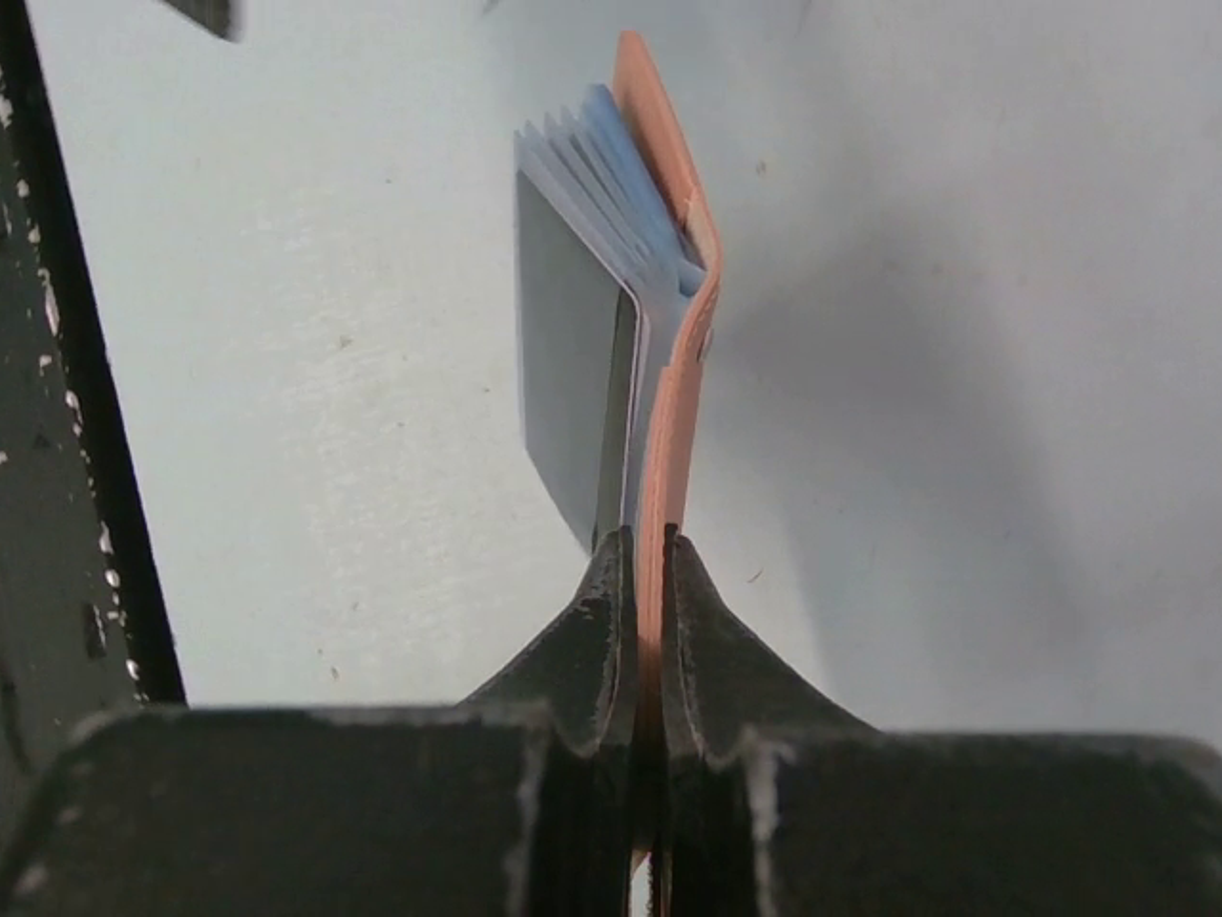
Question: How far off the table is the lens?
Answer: approx. 29.0 cm

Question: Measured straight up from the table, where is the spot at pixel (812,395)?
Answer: approx. 0.0 cm

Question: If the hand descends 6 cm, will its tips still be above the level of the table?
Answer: yes

